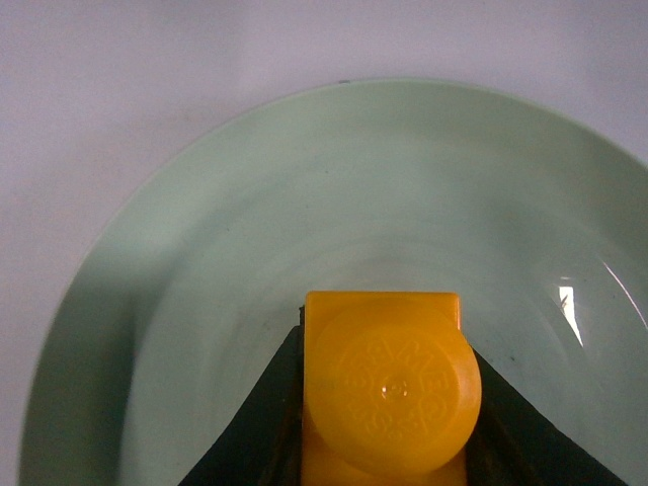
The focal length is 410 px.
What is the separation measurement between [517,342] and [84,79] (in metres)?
0.161

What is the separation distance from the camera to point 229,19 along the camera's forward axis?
0.140 metres

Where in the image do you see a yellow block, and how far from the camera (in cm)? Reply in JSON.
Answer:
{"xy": [390, 389], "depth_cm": 6.6}

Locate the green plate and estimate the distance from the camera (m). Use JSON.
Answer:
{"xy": [305, 203], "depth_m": 0.123}

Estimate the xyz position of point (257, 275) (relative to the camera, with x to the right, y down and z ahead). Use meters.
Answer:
(-0.022, 0.007, 0.120)

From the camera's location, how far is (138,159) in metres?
0.130

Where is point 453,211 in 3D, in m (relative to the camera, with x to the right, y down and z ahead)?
(0.036, -0.013, 0.122)

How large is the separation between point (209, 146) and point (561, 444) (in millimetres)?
102

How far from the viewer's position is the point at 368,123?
0.118 m

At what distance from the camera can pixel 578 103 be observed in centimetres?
13.3

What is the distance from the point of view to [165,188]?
110mm

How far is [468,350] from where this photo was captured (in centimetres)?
6.9

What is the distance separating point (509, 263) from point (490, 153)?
1.30 inches

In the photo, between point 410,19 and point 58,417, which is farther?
point 410,19

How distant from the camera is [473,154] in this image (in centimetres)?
12.1

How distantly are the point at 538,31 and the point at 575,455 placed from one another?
0.441 feet

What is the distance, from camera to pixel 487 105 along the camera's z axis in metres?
0.113

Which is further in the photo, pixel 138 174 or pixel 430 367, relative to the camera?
pixel 138 174

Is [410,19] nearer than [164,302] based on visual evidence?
No
